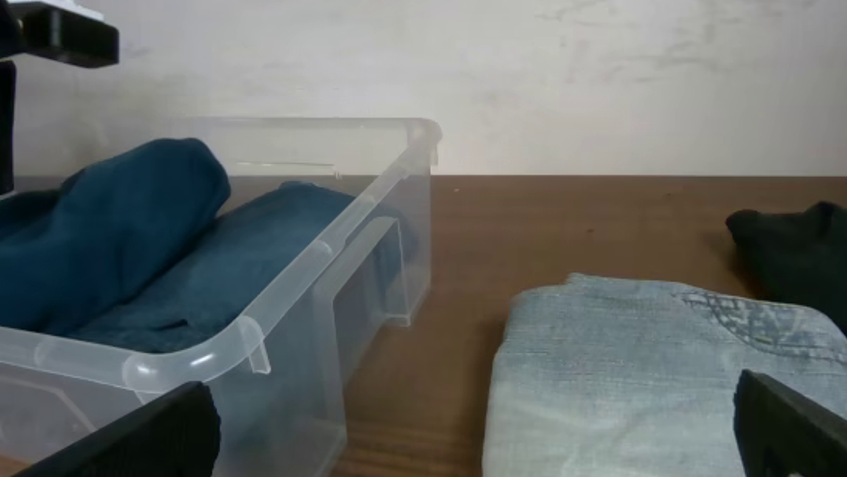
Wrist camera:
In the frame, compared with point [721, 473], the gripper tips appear higher.
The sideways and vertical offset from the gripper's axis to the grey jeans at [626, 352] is 9.2 cm right and 10.6 cm down.
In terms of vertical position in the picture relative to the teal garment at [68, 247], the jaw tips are further down.
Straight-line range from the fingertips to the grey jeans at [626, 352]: 20.4 cm.
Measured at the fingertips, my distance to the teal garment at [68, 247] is 36.3 cm.
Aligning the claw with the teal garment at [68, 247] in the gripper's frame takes 26.7 cm left and 8.5 cm down.
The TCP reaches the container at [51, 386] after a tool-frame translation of 16.1 cm left, 7.0 cm down and 8.0 cm forward.
